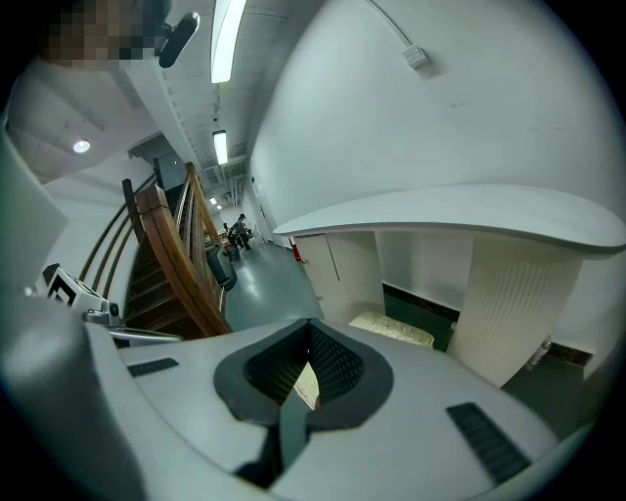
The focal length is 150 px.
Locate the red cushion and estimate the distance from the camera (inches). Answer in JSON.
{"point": null, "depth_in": null}
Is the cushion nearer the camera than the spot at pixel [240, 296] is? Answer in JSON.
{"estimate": true}
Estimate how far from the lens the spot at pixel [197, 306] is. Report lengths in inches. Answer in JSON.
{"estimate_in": 34.9}
